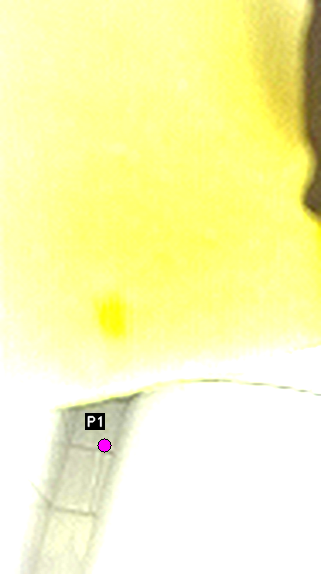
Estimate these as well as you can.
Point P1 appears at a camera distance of four hundred seventy-seven millimetres.
